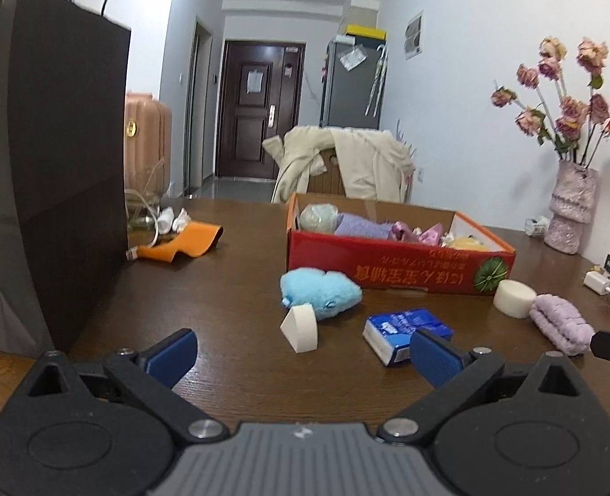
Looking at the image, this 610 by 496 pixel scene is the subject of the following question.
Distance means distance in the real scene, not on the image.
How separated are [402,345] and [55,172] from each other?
13.41 inches

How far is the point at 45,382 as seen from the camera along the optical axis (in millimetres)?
68

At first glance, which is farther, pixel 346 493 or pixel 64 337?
pixel 64 337

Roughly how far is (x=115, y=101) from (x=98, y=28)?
0.11 meters

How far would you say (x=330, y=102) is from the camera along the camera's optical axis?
294.9 centimetres

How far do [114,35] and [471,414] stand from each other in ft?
1.49

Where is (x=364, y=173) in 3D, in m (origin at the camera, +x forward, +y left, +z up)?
(1.258, -0.230, 0.289)

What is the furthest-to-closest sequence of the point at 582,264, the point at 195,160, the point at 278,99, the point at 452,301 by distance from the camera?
the point at 278,99
the point at 195,160
the point at 582,264
the point at 452,301

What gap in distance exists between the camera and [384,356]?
28.4 cm

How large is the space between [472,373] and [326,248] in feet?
1.06

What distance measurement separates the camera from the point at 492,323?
1.189 ft

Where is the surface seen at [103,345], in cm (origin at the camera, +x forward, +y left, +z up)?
(26.3, 18.8, -9.1)

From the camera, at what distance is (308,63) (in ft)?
13.86

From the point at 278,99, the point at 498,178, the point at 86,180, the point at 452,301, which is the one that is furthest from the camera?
the point at 278,99

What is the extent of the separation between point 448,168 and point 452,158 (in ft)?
0.21

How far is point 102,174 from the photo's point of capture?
0.33m

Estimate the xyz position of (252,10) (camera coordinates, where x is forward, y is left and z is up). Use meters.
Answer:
(3.739, 0.731, 3.297)

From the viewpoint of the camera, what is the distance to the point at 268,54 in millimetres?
4179

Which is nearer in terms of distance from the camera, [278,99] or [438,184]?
[438,184]

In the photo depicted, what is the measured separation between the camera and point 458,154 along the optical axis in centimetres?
150.6

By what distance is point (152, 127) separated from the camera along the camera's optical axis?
1.849 feet

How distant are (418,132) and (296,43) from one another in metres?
3.12

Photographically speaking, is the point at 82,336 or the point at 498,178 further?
the point at 498,178
